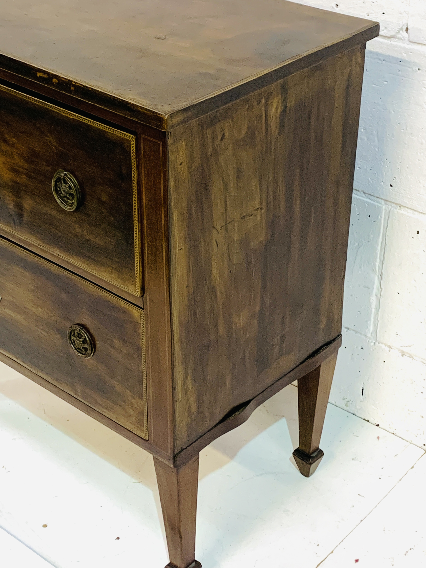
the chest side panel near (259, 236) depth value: 1.49 m.
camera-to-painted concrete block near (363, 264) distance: 1.83 m.
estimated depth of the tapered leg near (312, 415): 1.79 m.
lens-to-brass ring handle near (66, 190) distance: 1.43 m.
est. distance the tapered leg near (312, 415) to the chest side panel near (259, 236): 0.41 m.
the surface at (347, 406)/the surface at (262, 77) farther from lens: The surface at (347, 406).
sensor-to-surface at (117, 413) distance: 1.55 m.
